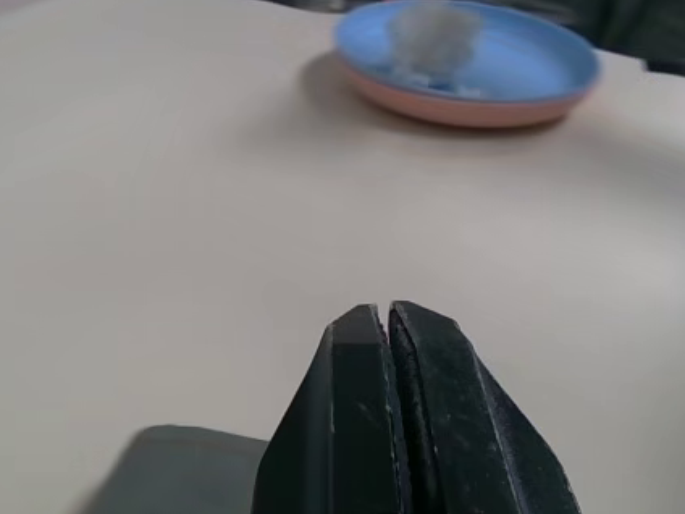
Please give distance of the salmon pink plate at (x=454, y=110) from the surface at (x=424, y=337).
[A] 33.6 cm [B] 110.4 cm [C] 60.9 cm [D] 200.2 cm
[A] 33.6 cm
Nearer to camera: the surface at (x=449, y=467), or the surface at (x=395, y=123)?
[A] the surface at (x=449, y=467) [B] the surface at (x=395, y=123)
[A] the surface at (x=449, y=467)
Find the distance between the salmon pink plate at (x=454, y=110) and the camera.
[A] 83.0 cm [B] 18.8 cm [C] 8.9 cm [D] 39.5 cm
[D] 39.5 cm
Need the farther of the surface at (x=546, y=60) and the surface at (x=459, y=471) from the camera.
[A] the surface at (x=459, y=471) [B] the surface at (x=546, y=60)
[B] the surface at (x=546, y=60)
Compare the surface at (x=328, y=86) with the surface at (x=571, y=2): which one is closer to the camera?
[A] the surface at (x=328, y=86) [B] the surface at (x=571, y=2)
[A] the surface at (x=328, y=86)
